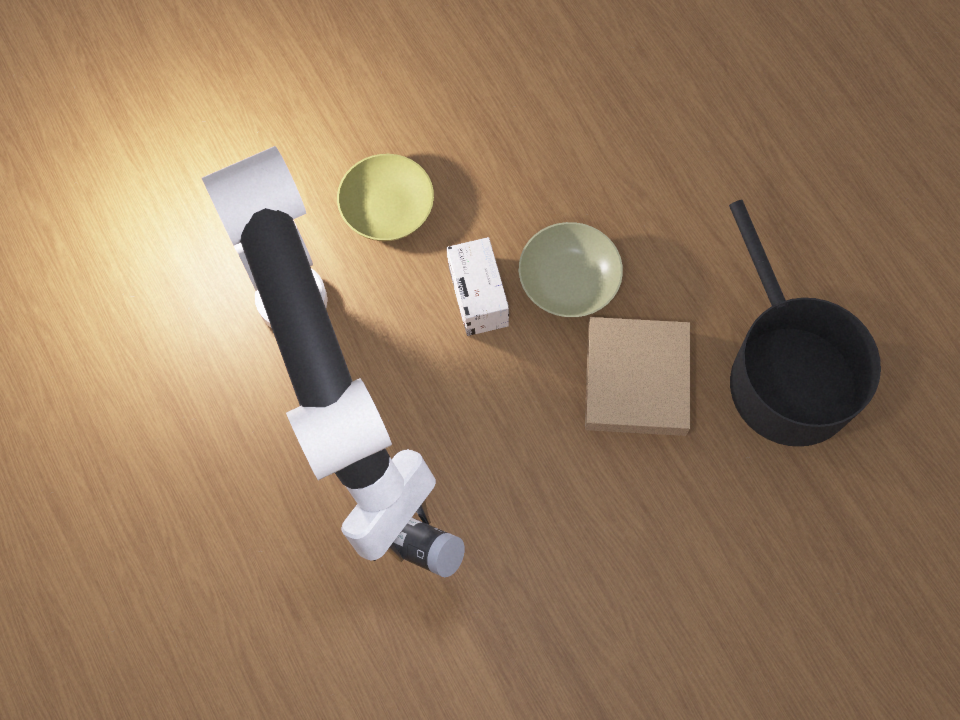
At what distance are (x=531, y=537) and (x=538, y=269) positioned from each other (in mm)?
430

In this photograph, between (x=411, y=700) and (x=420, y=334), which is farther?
(x=420, y=334)

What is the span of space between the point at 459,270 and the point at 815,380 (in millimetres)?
575

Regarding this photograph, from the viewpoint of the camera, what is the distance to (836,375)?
1832 millimetres

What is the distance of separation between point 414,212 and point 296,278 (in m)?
0.640

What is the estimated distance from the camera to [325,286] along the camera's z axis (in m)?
1.897

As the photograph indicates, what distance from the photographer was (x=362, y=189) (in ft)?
6.383

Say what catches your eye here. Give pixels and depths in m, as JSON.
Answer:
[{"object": "box", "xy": [638, 376], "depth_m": 1.797}]

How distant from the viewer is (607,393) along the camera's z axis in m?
1.788

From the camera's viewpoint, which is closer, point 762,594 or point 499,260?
point 762,594

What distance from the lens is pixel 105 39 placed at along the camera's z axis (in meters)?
2.061

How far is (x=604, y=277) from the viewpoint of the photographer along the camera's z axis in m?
1.882

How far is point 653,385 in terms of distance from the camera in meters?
1.792

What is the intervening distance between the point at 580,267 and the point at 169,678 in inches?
34.59

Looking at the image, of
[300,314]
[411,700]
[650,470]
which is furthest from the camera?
[650,470]

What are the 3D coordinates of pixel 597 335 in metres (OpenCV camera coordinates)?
(0.181, -0.038, 1.820)

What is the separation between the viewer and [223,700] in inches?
66.17

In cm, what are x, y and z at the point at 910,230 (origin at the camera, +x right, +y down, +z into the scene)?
(69.7, -21.0, 191.9)
